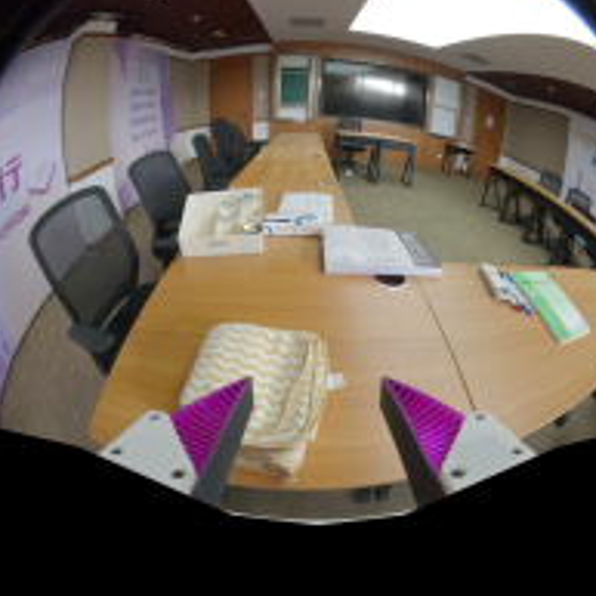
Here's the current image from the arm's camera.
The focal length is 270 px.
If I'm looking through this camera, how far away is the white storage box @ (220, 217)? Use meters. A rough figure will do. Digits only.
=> 0.64
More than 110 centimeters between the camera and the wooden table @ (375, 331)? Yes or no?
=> No.
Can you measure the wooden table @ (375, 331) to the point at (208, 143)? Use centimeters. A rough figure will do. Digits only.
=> 206
